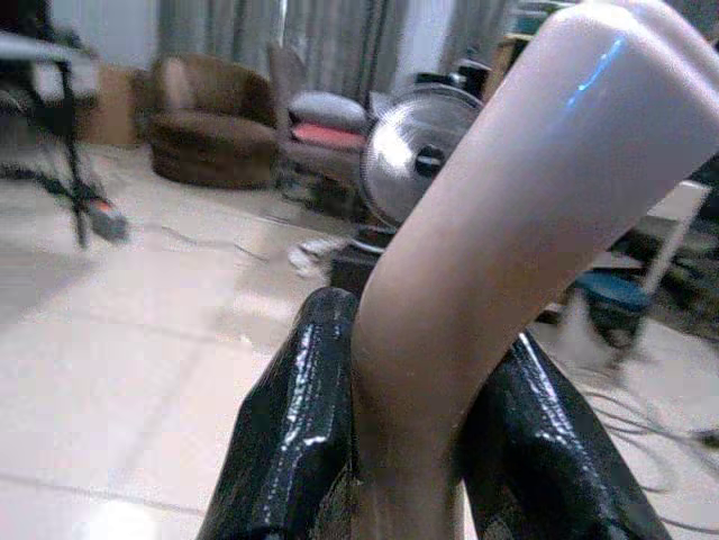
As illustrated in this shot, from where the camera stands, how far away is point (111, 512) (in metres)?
0.804

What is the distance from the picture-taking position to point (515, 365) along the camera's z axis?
0.061 m

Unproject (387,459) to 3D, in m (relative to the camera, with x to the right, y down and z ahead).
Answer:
(0.004, 0.030, 0.070)

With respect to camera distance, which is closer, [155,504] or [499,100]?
[499,100]

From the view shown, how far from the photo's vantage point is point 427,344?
0.200 ft

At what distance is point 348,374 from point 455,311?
17 mm

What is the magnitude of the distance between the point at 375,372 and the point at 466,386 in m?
0.013

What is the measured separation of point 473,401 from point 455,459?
12 mm

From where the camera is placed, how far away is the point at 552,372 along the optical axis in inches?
2.41

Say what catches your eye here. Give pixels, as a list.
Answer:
- beige dustpan handle (506, 203)

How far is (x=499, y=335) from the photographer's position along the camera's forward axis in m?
0.060

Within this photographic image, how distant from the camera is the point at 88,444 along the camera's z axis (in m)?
0.891

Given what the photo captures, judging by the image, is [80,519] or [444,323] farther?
[80,519]

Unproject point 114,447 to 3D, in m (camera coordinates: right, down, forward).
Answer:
(-0.487, 0.363, 0.899)

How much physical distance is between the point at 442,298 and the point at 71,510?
99.5 cm

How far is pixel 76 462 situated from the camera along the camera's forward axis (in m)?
0.859

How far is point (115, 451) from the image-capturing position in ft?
2.923
